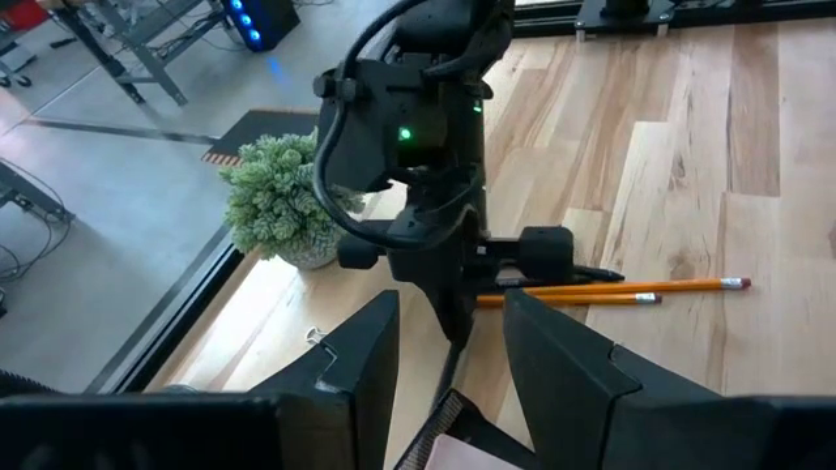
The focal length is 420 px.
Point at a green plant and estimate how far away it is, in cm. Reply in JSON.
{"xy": [277, 217], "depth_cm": 40.4}
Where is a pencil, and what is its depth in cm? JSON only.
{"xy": [645, 298], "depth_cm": 34.6}
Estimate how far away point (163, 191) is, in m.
2.466
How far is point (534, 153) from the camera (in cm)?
50.0
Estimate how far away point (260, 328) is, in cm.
45.2
